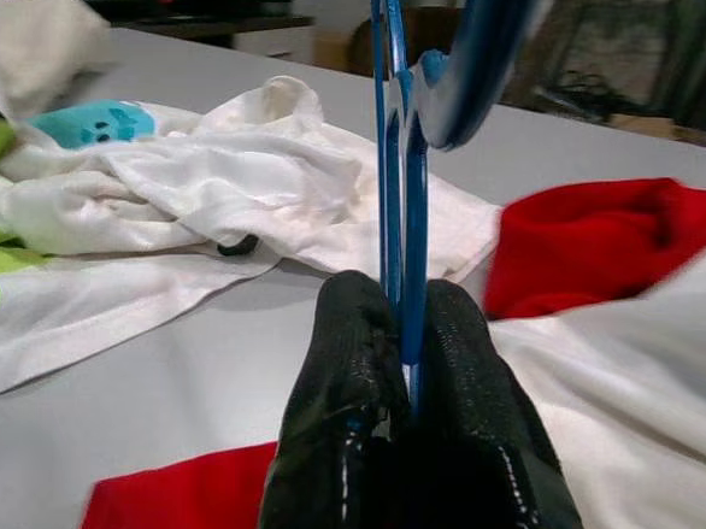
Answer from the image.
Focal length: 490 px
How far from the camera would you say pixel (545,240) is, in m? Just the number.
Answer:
0.237
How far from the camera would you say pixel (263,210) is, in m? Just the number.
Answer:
0.277
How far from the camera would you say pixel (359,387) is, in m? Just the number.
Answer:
0.060
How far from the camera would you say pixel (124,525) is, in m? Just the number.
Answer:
0.138
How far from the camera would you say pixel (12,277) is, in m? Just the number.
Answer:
0.219
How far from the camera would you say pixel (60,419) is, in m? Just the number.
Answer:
0.182
